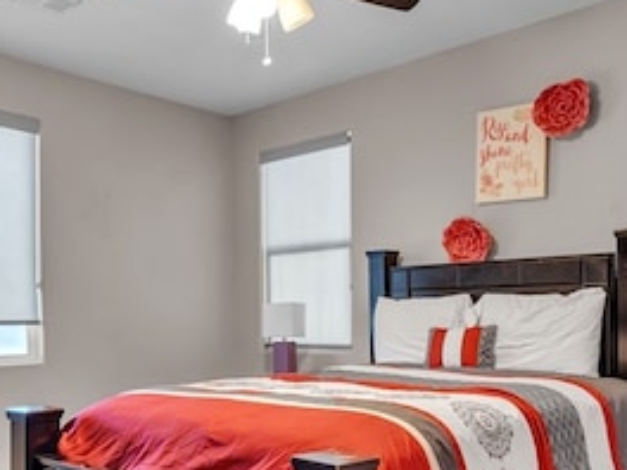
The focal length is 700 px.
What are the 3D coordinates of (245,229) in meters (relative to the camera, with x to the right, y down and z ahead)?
(-0.49, -0.02, 5.19)

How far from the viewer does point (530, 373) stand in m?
3.03

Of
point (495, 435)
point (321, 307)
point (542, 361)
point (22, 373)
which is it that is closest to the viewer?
point (495, 435)

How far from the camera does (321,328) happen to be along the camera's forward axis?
4.63 metres

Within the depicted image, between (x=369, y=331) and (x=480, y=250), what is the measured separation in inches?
35.7

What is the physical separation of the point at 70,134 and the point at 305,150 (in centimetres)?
149

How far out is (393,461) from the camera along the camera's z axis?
5.20 feet

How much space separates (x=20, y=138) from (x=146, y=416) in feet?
8.50

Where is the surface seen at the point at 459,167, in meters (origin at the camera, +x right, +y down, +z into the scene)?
(0.83, -0.36, 4.01)

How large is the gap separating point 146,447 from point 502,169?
253cm

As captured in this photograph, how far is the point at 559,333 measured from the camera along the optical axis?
10.4ft

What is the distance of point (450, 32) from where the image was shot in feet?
12.7

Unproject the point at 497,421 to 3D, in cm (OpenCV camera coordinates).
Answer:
(55, 56, 202)

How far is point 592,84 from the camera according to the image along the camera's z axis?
3529 mm

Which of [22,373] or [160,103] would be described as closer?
[22,373]

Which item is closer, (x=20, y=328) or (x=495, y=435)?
(x=495, y=435)

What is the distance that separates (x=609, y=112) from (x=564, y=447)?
1.85 metres

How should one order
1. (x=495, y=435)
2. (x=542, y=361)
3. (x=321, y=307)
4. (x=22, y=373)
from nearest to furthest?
(x=495, y=435) < (x=542, y=361) < (x=22, y=373) < (x=321, y=307)

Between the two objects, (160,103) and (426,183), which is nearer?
(426,183)

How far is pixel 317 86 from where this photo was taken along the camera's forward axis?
4.74 m

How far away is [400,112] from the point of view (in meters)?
4.33

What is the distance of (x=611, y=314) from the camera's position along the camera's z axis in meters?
3.25

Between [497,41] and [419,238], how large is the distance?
3.75ft
